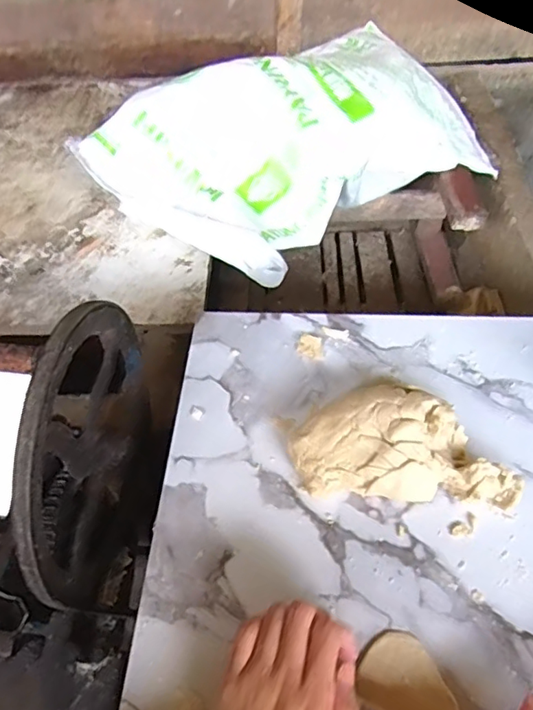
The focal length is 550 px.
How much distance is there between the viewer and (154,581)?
0.42m

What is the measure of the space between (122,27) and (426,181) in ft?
2.67

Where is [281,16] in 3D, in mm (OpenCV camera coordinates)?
(36, -793, 1282)

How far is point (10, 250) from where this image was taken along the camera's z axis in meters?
0.98

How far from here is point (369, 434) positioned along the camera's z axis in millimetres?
438

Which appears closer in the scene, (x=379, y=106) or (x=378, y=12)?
(x=379, y=106)

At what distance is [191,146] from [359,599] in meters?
0.78

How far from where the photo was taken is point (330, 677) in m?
0.33

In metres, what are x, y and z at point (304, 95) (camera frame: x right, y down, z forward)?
(0.063, -0.432, 0.910)

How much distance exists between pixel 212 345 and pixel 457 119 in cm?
74.2

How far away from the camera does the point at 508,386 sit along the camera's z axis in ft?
1.69

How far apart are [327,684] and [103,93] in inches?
52.11

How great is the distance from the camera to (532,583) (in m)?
0.41

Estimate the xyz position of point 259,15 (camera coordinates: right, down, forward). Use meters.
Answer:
(-0.017, -0.796, 1.284)

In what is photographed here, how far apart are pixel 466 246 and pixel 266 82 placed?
1.840 feet

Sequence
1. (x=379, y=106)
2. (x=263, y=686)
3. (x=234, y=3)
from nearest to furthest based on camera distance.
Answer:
(x=263, y=686) < (x=379, y=106) < (x=234, y=3)

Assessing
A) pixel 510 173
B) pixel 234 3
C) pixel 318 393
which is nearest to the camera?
pixel 318 393

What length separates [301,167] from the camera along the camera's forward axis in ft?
3.03

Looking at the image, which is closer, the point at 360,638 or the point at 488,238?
the point at 360,638

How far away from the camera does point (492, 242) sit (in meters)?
1.06

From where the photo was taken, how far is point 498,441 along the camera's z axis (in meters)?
0.48

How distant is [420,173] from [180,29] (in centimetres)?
72.9

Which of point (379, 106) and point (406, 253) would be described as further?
point (406, 253)
